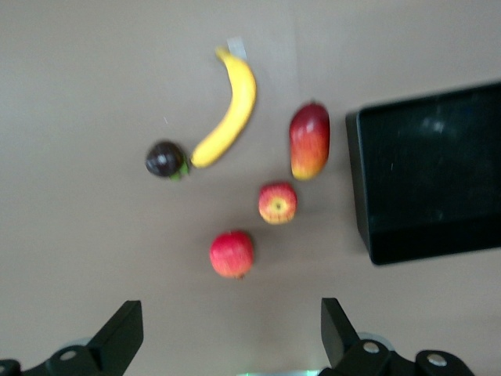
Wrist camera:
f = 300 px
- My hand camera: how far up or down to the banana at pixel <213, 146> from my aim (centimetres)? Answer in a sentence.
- In tool coordinates, the vertical delta from the gripper's pointing axis to the banana at pixel <213, 146> is 10.4 cm up.
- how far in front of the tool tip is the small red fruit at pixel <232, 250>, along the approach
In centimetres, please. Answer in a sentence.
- Only counting the approach direction, the small red fruit at pixel <232, 250> is forward of the fingertip plane by 33.5 cm.
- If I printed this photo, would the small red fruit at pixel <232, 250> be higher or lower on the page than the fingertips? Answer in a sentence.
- In the photo, the small red fruit at pixel <232, 250> appears higher than the fingertips.
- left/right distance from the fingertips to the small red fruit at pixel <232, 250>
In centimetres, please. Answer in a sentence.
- The lateral move that lines the hand up with the small red fruit at pixel <232, 250> is 2.5 cm left.
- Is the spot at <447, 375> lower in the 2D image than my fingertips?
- Yes.
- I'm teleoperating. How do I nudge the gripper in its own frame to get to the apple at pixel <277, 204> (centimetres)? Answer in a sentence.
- Reaching the apple at pixel <277, 204> means the fingers travel 4.8 cm right, 1.4 cm up and 31.9 cm forward.
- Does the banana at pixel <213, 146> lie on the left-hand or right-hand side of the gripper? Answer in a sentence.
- The banana at pixel <213, 146> is positioned to the gripper's left.
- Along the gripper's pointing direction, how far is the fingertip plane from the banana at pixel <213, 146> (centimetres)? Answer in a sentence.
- The fingertips would draw even with the banana at pixel <213, 146> after a forward move of 32.9 cm.
